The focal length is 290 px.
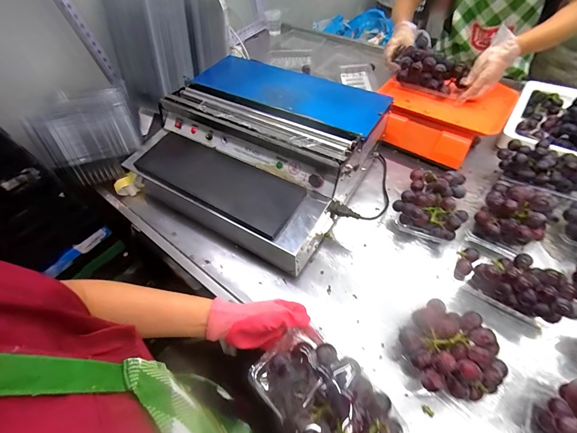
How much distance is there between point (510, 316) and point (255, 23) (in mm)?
1281

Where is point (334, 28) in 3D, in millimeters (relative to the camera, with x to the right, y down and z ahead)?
(186, -758, 1174)

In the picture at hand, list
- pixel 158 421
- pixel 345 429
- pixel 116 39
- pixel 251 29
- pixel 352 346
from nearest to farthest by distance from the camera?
pixel 158 421, pixel 345 429, pixel 352 346, pixel 116 39, pixel 251 29

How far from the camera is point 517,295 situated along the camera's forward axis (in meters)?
0.49

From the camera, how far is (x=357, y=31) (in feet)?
4.30

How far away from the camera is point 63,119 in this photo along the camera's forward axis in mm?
637

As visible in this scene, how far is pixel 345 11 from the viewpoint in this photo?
1635 mm

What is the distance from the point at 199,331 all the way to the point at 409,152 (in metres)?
0.64

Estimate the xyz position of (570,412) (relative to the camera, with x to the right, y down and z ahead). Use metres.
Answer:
(0.375, 0.260, 0.386)

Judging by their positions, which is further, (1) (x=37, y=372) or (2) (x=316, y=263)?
(2) (x=316, y=263)

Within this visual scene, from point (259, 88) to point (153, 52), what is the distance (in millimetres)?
306

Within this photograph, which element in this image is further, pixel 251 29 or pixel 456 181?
pixel 251 29

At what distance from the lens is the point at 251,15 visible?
47.45 inches

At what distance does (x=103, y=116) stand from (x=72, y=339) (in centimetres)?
61.7

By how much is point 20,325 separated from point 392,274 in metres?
0.57

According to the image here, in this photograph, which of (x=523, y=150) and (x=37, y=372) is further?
(x=523, y=150)

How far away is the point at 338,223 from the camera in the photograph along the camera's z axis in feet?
2.14

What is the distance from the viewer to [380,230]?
64.9cm

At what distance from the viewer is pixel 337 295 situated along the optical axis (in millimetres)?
567

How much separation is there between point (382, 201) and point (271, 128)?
311 millimetres

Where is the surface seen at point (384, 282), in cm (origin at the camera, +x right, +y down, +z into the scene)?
(19.3, 13.4, 58.7)

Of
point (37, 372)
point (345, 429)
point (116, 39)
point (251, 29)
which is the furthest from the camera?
point (251, 29)

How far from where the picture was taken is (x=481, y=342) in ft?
1.40
